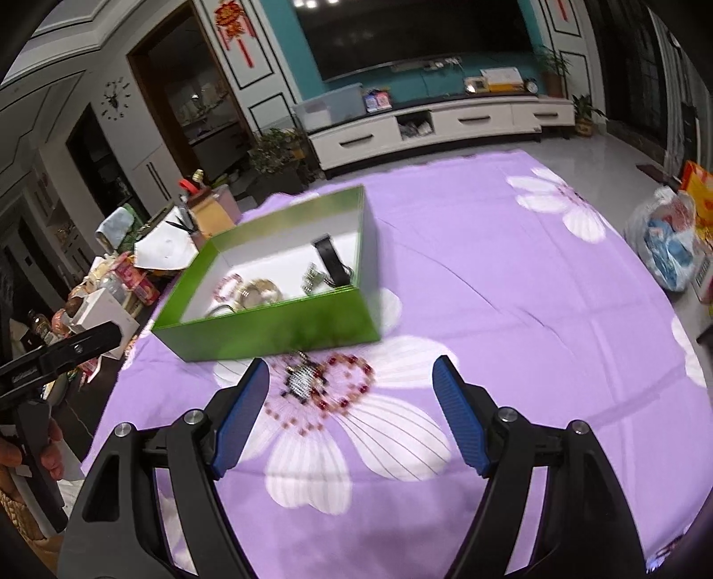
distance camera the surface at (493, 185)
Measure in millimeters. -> 387 millimeters
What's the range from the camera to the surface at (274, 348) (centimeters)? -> 26.9 centimeters
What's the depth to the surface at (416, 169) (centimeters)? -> 52.0 centimeters
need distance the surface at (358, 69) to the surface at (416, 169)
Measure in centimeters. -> 165.3 centimeters
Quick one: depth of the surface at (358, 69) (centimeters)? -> 149.9 centimeters
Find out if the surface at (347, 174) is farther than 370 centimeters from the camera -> no
